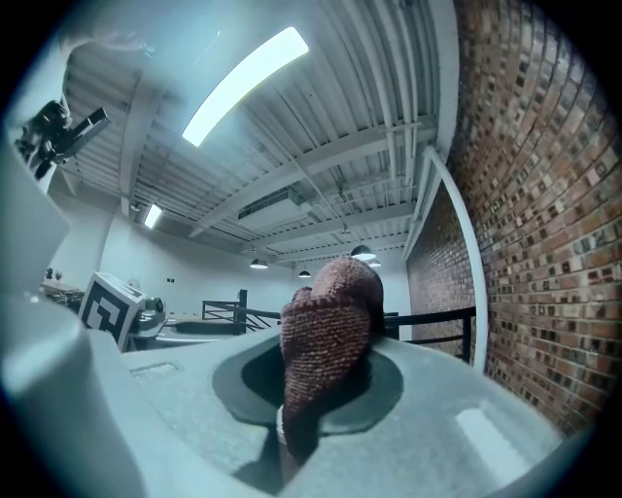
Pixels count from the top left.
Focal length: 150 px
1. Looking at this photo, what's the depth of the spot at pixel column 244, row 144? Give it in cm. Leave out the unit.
156.8
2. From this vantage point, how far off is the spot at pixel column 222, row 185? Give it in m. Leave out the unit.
2.259
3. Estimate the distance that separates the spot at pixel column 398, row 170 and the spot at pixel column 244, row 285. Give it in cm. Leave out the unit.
544.6
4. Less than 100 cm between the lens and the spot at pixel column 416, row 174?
No.
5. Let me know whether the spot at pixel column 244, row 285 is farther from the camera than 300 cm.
Yes.
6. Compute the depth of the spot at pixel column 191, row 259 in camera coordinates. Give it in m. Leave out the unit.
3.587
